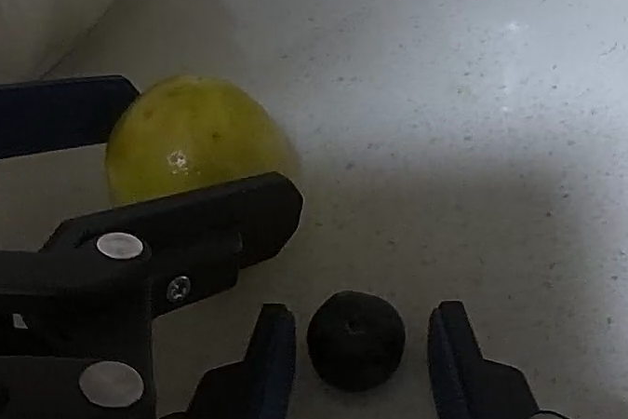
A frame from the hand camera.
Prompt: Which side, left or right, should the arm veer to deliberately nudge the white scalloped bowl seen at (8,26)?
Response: left

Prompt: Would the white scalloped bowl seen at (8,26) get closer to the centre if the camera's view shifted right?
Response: no

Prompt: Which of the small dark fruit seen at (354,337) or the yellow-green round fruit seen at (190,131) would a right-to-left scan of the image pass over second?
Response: the yellow-green round fruit

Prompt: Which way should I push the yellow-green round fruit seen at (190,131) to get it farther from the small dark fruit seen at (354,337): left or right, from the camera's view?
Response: left

